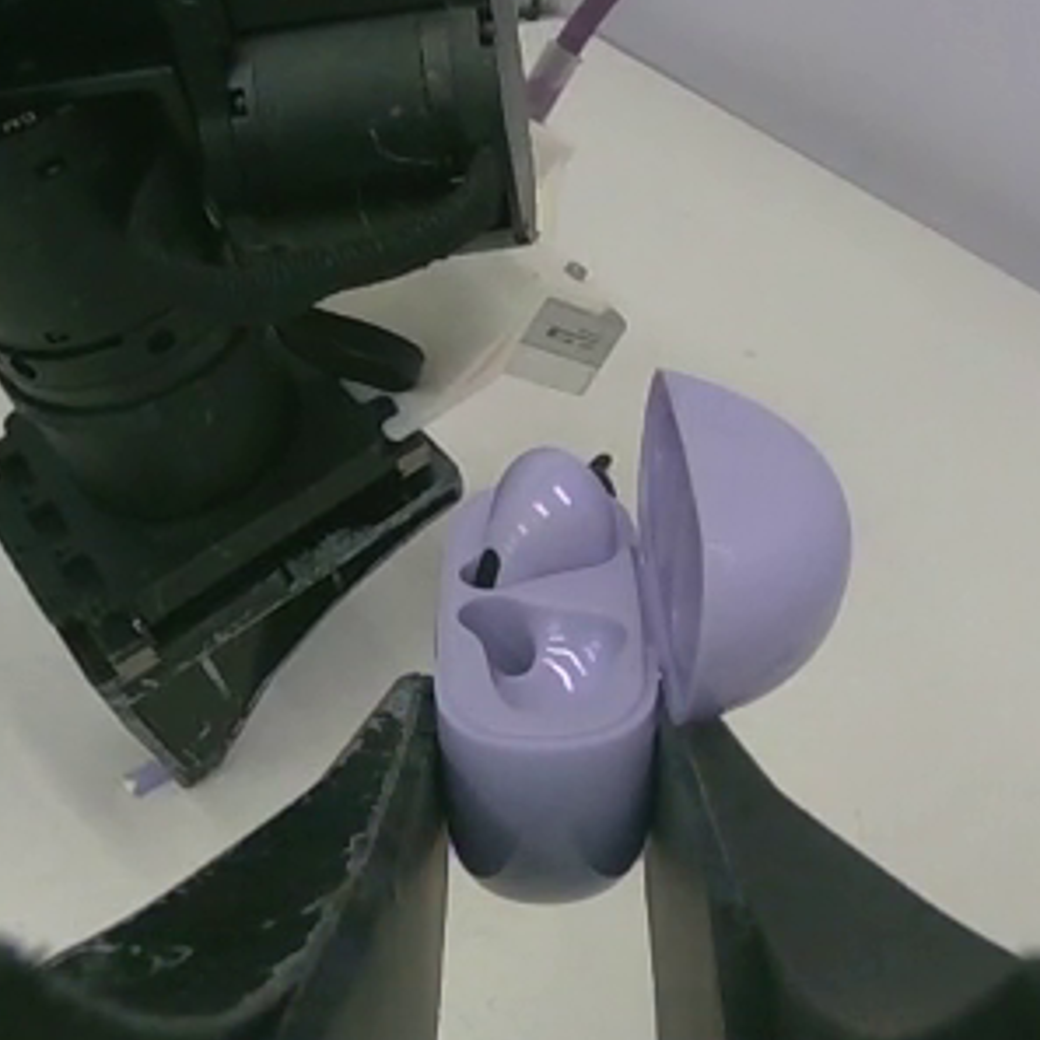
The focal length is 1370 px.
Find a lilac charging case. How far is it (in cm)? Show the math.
Location: (586, 625)
Edge pixels: (451, 799), (776, 418)
Size in pixels = sqrt((776 - 451)^2 + (799 - 418)^2) = 501 px
Actual size ≈ 4.7 cm
Distance from the camera = focal length * actual size / size in pixels = 1370 * 4.7 / 501 = 12.9 cm
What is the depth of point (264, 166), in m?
0.232
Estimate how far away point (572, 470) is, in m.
0.141
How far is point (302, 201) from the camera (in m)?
0.238
